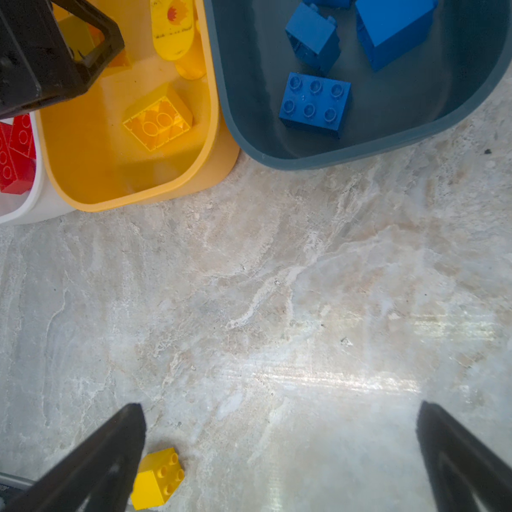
**In the camera's image, would moving the blue cube brick located at (315,98) straight to the left head it toward the square yellow brick located at (159,478)?
Options: no | yes**
yes

**Reading the image from its top edge downward, does the blue cube brick located at (315,98) come before the square yellow brick located at (159,478)?
Options: yes | no**
yes

**After swapping the square yellow brick located at (159,478) with the blue cube brick located at (315,98), is the square yellow brick located at (159,478) on the right or left side of the blue cube brick located at (315,98), as seen by the camera?
Options: right | left**
right

